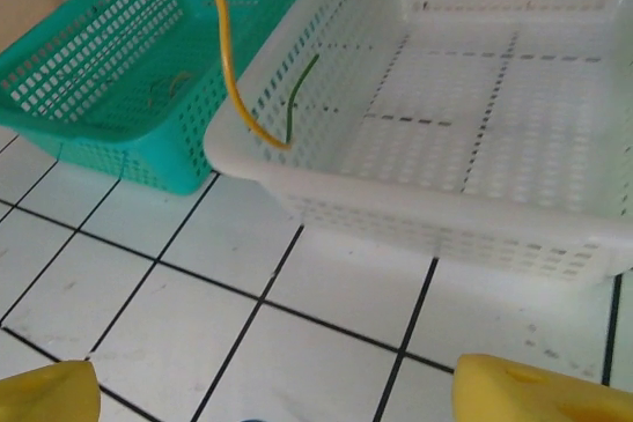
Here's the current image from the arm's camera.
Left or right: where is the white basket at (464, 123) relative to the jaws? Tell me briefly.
The answer is right.
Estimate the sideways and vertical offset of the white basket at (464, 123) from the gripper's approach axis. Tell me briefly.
Move the gripper 6.3 in right and 1.0 in down.
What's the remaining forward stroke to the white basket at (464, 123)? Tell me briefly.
11.6 in forward.
